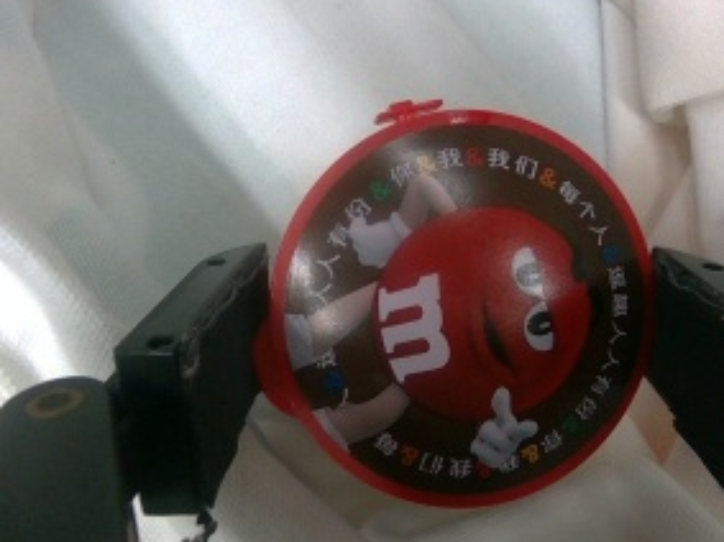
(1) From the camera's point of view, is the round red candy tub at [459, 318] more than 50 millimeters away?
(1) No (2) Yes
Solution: 2
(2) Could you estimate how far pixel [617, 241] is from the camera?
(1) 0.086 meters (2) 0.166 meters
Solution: 1
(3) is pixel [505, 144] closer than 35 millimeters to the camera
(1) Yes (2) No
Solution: 2
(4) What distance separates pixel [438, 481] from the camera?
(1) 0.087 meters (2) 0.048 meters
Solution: 1
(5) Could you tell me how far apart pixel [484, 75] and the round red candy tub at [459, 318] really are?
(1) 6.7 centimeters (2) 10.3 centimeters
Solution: 2
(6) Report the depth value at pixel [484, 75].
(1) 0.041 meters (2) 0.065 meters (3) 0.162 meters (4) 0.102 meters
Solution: 3
